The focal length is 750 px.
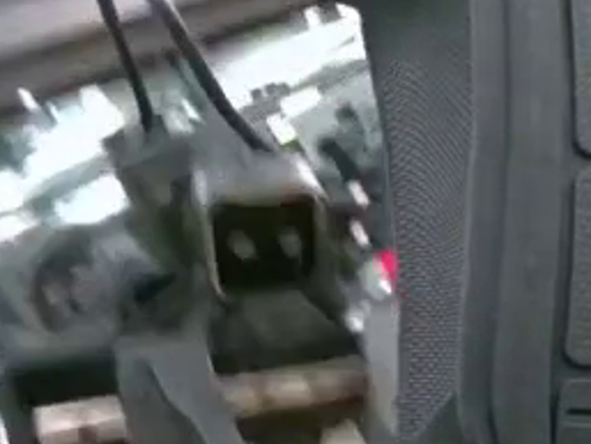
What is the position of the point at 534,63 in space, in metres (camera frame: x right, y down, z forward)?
(0.026, -0.018, 0.081)

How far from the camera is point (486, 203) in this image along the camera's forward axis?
86 millimetres

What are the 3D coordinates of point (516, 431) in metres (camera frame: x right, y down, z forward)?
(0.025, 0.023, 0.080)

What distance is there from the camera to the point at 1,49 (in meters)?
3.74

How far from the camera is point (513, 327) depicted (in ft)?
0.27

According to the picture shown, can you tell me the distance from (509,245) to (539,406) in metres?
0.02

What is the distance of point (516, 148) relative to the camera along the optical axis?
0.08 meters

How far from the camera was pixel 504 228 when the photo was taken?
8.3 centimetres

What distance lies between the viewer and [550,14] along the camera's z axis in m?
0.08

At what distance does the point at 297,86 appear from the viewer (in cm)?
456.5

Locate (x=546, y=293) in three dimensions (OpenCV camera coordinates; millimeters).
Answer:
(28, 8, 80)

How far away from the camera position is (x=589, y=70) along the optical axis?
0.264ft

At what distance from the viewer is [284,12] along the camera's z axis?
4547 millimetres
